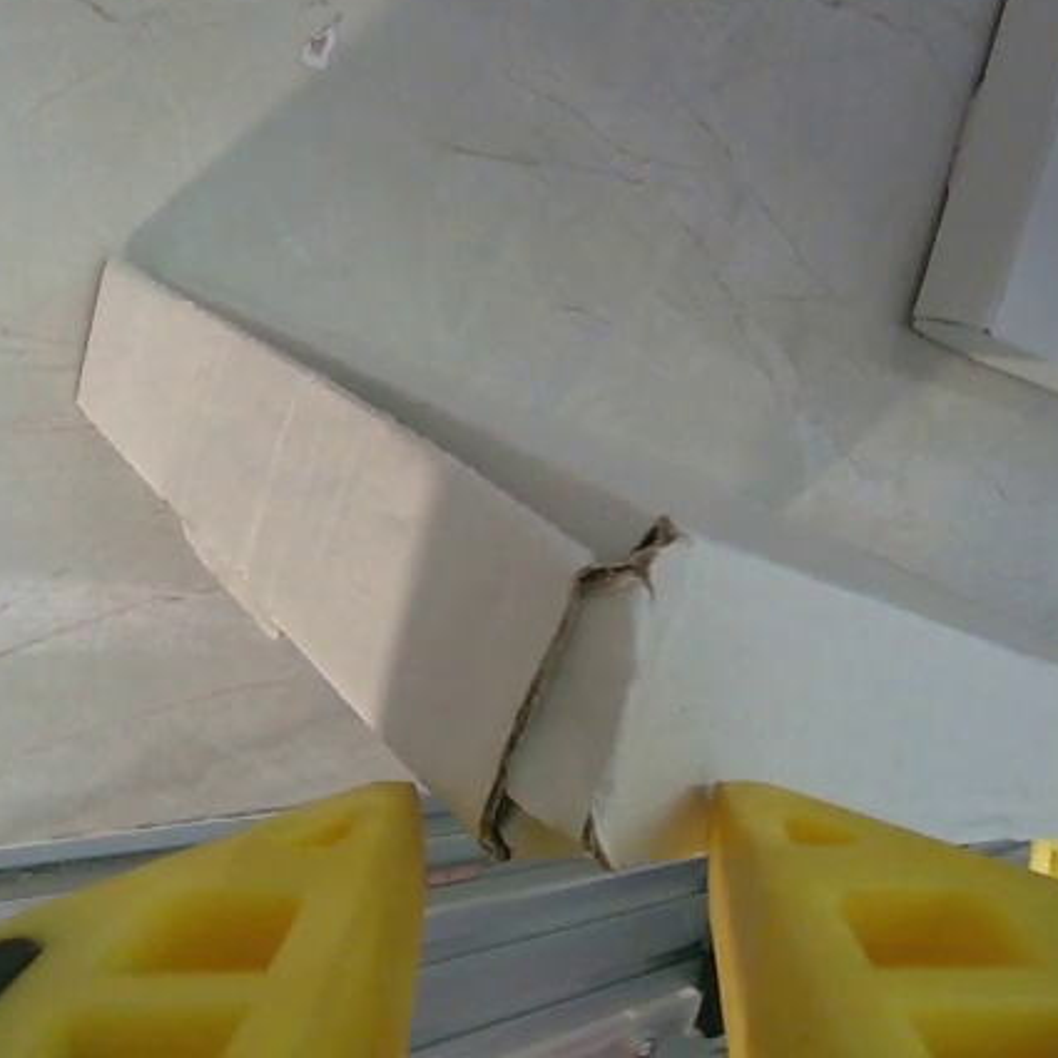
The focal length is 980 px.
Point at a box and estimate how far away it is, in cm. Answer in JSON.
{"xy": [583, 636], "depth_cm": 8.3}
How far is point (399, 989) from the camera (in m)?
0.08
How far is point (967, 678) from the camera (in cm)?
13.3
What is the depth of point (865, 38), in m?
0.28
